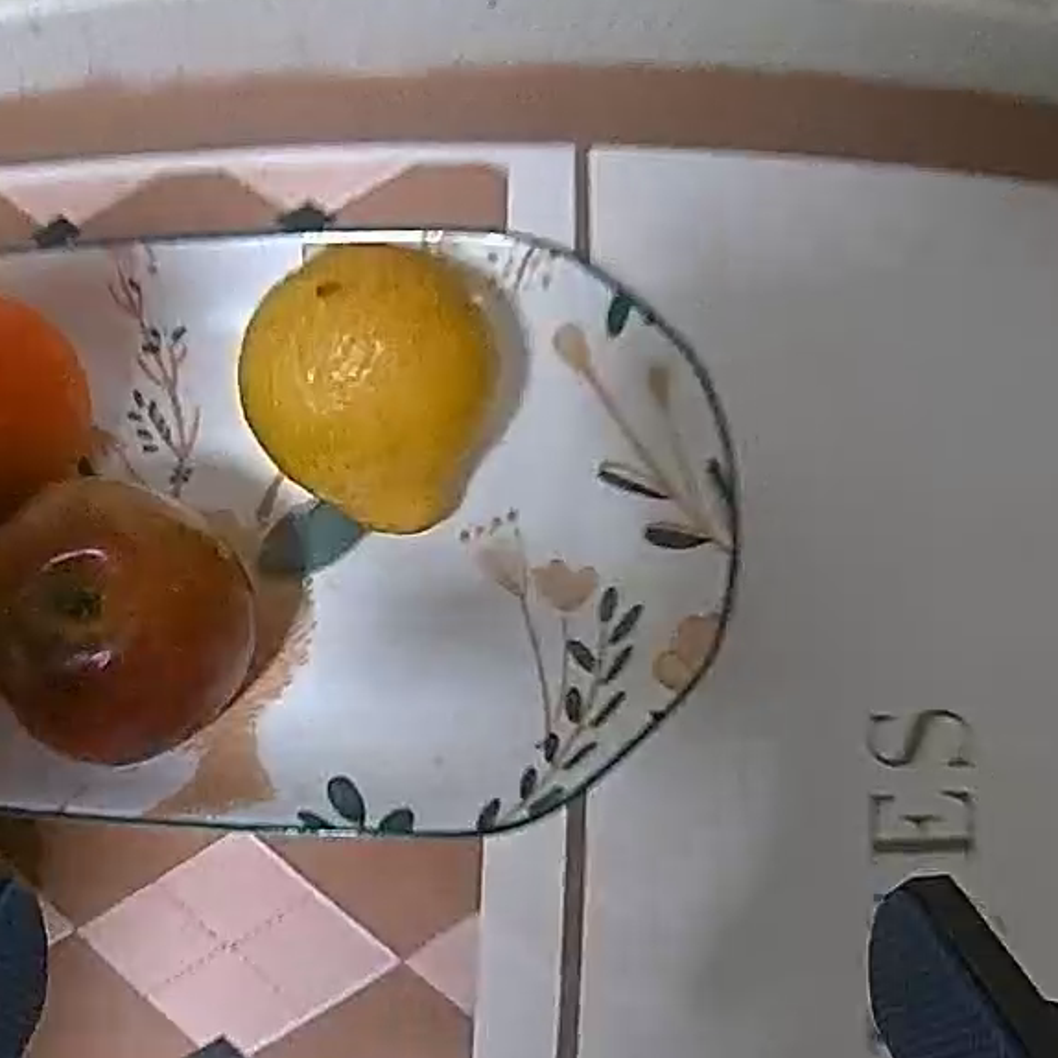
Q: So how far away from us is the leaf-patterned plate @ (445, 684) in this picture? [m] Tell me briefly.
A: 0.279 m.
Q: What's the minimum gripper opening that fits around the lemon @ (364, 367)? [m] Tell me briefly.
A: Best guess: 0.058 m.
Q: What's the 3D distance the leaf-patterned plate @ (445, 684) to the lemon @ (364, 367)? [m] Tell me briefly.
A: Somewhere around 0.081 m.
